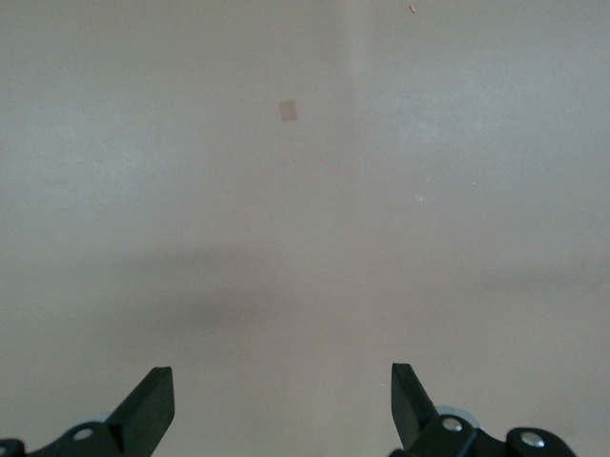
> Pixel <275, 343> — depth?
622 mm
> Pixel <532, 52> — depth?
536 mm
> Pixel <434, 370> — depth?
620 mm
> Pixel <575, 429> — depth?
628 mm
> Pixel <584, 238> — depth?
576 mm
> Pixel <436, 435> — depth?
99 mm
